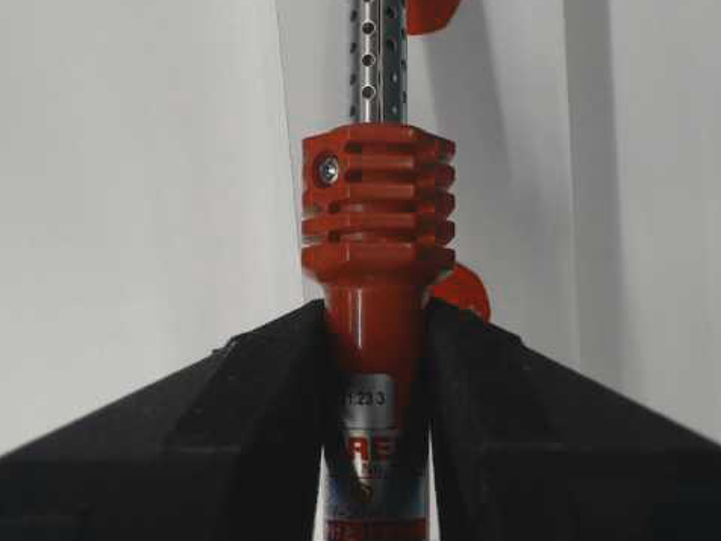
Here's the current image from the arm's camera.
Need to know the nearer one: the point at (93, 76) or the point at (424, 349).
=> The point at (424, 349) is closest.
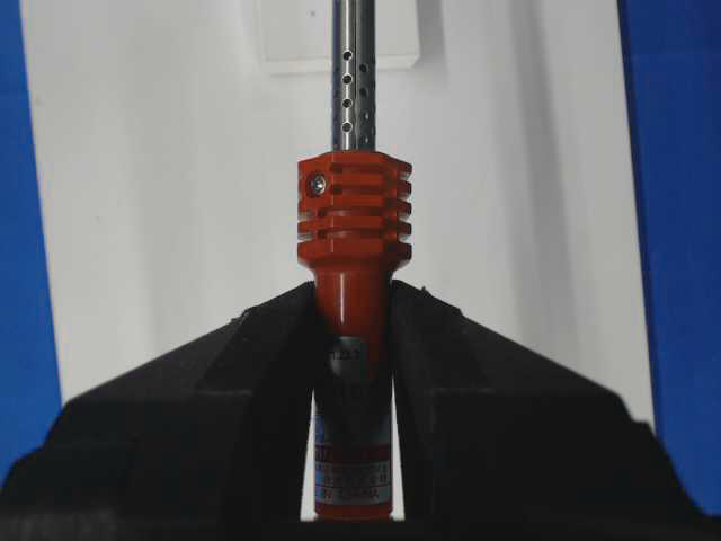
Need to know the nearer one: the point at (156, 36) or the point at (403, 163).
=> The point at (403, 163) is closest.
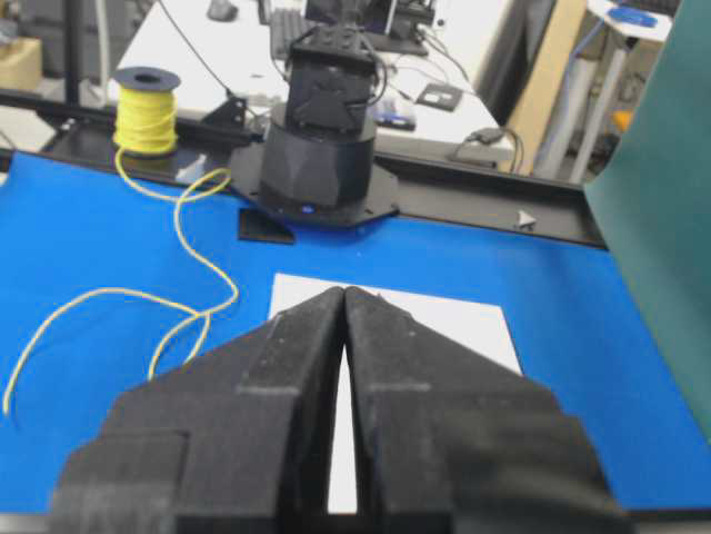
Need to know the nearer one: the point at (339, 244) or the point at (687, 415).
=> The point at (687, 415) is closest.
